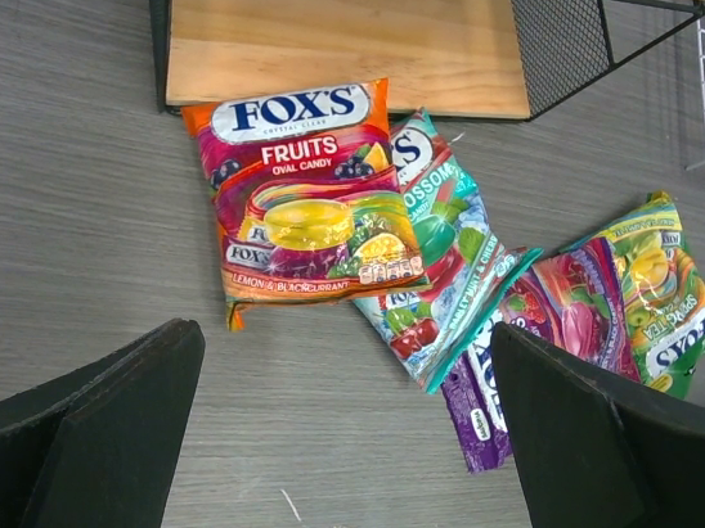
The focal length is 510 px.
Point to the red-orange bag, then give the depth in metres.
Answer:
[310,202], 0.295 metres

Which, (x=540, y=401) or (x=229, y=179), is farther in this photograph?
(x=229, y=179)

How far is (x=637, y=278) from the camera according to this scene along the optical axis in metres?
0.419

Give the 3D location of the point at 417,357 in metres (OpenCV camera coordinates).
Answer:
(0.043, 0.062, 0.333)

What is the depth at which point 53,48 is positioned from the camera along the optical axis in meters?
0.302

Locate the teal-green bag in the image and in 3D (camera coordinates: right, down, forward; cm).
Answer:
[439, 260], at (5.9, -0.3, 34.4)

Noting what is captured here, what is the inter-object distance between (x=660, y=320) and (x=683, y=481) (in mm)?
420

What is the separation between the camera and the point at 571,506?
0.095m

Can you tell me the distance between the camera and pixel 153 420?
0.113 m

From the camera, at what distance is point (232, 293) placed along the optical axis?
0.954ft

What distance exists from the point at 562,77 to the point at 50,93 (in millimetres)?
353

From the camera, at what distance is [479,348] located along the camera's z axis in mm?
356

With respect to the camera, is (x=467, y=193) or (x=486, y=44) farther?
(x=486, y=44)

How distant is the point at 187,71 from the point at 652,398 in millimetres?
310

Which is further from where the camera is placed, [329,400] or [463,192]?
[463,192]

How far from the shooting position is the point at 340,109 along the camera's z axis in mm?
309

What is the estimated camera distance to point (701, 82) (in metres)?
0.513

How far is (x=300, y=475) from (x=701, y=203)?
47.2cm

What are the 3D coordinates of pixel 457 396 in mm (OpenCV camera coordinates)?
(75, 95, 360)
